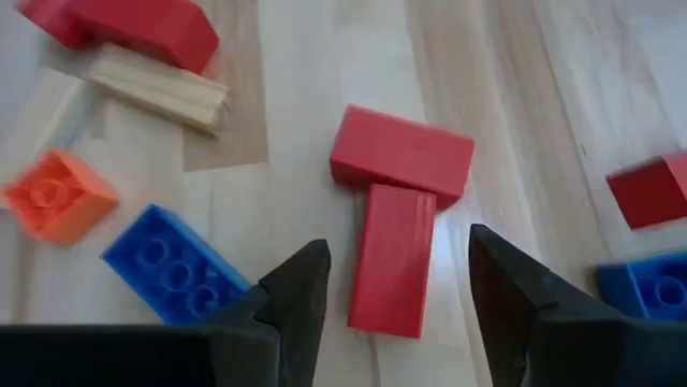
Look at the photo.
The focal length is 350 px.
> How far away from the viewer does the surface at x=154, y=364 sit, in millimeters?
40 millimeters from the camera.
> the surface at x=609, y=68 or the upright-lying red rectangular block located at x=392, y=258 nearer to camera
Pretty sure it's the upright-lying red rectangular block located at x=392, y=258.
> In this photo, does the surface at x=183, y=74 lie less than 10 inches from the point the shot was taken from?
yep
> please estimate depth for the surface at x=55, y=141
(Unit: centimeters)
Around 18.0 centimeters.
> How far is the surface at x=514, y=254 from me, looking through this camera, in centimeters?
About 8.6 centimeters from the camera.
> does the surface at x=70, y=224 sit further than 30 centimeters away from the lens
nope
